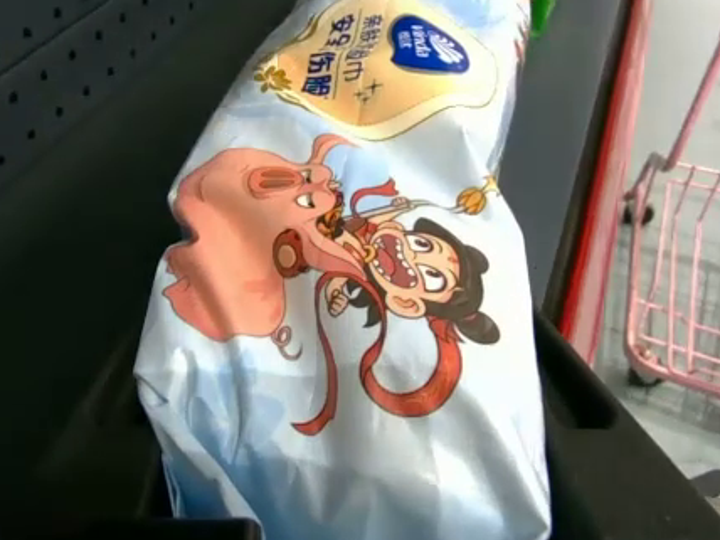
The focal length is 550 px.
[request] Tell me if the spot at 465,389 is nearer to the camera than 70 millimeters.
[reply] No.
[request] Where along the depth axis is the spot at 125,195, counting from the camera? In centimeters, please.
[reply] Estimated at 31 centimeters.
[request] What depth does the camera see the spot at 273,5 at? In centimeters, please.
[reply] About 45 centimeters.
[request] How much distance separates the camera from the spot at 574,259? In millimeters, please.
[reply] 254 millimeters from the camera.
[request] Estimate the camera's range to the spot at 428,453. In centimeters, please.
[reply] Around 9 centimeters.
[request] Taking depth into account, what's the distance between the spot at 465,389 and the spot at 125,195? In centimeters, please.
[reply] About 28 centimeters.
